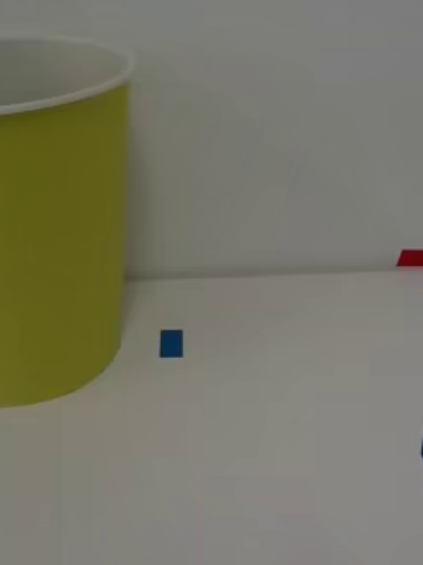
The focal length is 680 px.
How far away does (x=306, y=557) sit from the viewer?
1.292 ft

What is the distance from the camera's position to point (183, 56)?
541 millimetres

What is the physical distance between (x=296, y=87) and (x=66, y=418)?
32.4 cm

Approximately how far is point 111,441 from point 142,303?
0.562 ft

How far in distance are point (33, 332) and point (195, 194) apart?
219mm

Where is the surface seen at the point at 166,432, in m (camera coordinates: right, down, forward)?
(-0.031, 0.103, 0.474)

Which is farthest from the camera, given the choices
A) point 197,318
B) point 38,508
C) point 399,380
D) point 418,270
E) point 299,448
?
point 418,270

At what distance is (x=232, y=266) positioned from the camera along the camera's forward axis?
65.7cm

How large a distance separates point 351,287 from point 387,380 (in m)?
0.136

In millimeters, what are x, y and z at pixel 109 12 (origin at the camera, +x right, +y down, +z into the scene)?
(-80, -211, 515)

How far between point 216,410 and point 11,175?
22.4 centimetres

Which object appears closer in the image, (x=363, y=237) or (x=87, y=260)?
(x=87, y=260)

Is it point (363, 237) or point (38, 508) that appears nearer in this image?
point (38, 508)

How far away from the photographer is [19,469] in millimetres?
442

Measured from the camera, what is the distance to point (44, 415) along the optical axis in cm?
48.4

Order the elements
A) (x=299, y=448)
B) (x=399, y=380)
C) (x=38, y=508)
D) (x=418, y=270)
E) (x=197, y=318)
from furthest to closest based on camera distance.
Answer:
(x=418, y=270)
(x=197, y=318)
(x=399, y=380)
(x=299, y=448)
(x=38, y=508)

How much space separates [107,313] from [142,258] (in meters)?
0.142

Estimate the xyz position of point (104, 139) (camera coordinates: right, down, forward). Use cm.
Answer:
(-6.7, -9.0, 41.9)

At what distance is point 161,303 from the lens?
2.011ft

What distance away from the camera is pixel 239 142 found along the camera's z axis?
58.7 cm

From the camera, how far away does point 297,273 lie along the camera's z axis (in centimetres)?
66.6

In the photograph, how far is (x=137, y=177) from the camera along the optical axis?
59.6 centimetres

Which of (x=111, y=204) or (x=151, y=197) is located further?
(x=151, y=197)
